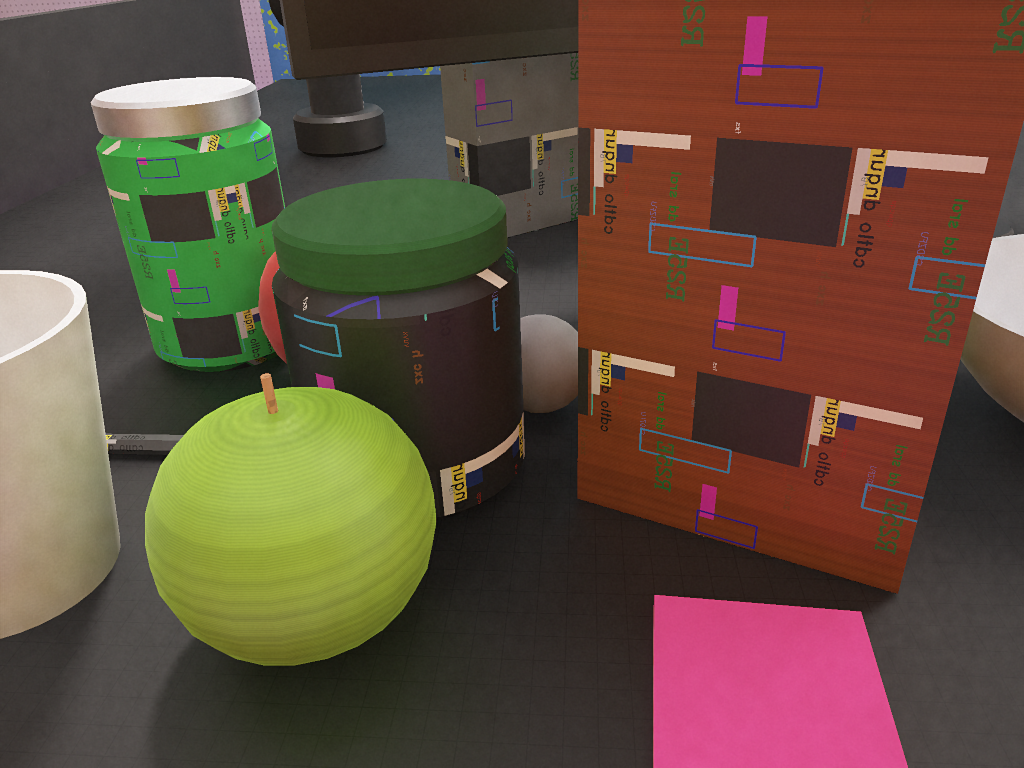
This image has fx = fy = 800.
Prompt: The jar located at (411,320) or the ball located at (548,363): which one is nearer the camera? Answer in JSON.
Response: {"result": "jar"}

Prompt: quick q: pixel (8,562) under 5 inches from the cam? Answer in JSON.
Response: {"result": false}

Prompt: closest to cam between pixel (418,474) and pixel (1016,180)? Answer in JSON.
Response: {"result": "pixel (418,474)"}

